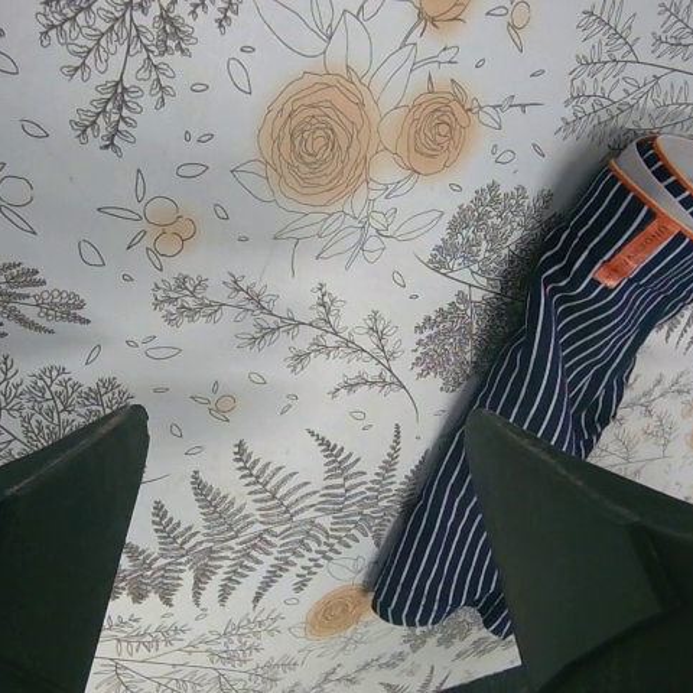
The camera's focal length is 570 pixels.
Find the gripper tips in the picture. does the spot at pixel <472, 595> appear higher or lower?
lower
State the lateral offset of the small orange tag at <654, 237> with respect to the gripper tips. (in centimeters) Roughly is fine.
13 right
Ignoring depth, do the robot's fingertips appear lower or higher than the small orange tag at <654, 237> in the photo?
lower
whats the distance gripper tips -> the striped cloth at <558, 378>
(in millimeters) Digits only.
136
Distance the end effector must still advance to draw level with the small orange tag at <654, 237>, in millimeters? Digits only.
81
